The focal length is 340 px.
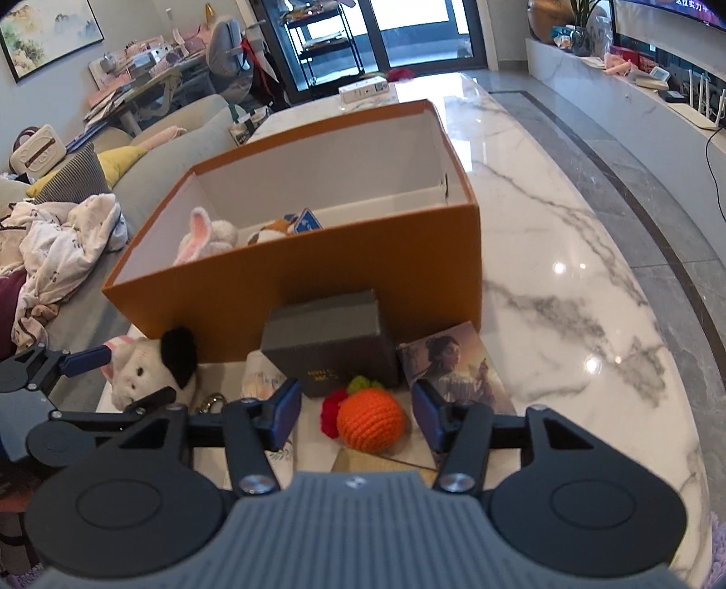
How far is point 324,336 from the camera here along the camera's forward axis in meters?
0.19

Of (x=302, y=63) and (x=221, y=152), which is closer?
(x=221, y=152)

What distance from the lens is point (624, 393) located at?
0.18 meters

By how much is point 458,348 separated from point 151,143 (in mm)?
1610

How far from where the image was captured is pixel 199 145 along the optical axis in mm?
1129

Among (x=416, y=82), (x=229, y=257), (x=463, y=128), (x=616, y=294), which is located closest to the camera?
(x=229, y=257)

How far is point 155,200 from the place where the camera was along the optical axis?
90.7 centimetres

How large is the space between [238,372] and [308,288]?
0.13 m

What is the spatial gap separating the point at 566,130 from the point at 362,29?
178.5 centimetres

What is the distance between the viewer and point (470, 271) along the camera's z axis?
195 mm

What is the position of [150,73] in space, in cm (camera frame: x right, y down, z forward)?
(-127.5, -142.3, 141.6)

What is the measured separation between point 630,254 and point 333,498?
3.284ft

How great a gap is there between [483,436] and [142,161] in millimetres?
1437

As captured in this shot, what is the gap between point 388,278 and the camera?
0.659ft

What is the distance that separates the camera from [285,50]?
2.03 meters

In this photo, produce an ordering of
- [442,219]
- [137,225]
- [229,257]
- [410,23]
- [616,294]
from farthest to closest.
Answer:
[410,23] → [137,225] → [616,294] → [229,257] → [442,219]

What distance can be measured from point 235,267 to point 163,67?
2120 millimetres

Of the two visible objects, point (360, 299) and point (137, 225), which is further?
point (137, 225)

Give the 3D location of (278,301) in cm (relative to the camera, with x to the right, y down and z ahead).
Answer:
(-5.3, -0.3, 22.0)

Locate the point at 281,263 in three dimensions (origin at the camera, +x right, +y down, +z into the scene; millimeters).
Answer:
(-45, -25, 194)

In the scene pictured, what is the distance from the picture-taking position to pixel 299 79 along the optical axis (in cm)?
224.5

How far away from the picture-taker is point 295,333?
0.650ft

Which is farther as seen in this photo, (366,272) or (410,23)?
(410,23)
